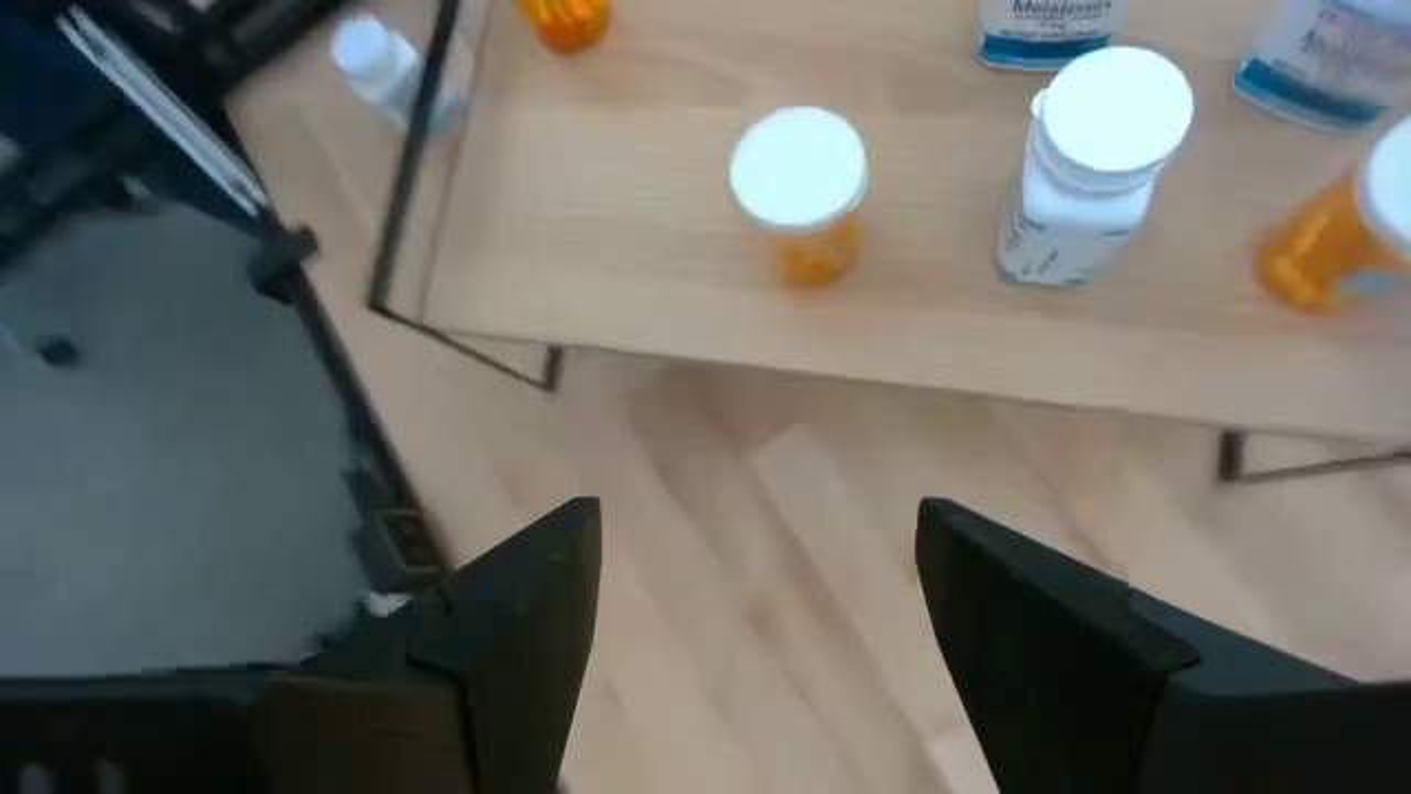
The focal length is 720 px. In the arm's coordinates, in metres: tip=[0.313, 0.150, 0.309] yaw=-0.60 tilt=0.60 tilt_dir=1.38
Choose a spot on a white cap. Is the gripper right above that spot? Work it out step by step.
White cap: at (801, 153)
Spot straight below the gripper: (862, 531)
Offset right in the picture: about -0.007 m
Offset up in the picture: about 0.121 m
Picture right, in the arm's axes = (cos(yaw), sin(yaw)) = (cos(-0.60), sin(-0.60)) = (0.825, -0.565)
Picture up, in the arm's axes = (-sin(yaw), cos(yaw)) = (0.565, 0.825)
Move = offset right * picture right + offset up * picture up = -0.007 * (0.825, -0.565) + 0.121 * (0.565, 0.825) = (0.063, 0.104) m
Goal = tip + move = (0.313, 0.150) + (0.063, 0.104) = (0.376, 0.254) m
Length of the move = sqrt(0.063^2 + 0.104^2) = 0.122 m
Lined up (within 0.02 m)? 0.122 >= 0.02, so no
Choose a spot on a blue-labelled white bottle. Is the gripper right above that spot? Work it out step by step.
Blue-labelled white bottle: at (1326, 69)
Spot straight below the gripper: (862, 531)
Offset right in the picture: about 0.166 m
Offset up in the picture: about 0.154 m
Picture right, in the arm's axes = (cos(yaw), sin(yaw)) = (cos(-0.60), sin(-0.60)) = (0.825, -0.565)
Picture up, in the arm's axes = (-sin(yaw), cos(yaw)) = (0.565, 0.825)
Move = offset right * picture right + offset up * picture up = 0.166 * (0.825, -0.565) + 0.154 * (0.565, 0.825) = (0.224, 0.033) m
Goal = tip + move = (0.313, 0.150) + (0.224, 0.033) = (0.537, 0.183) m
Length of the move = sqrt(0.224^2 + 0.033^2) = 0.226 m
Lined up (within 0.02 m)? 0.226 >= 0.02, so no
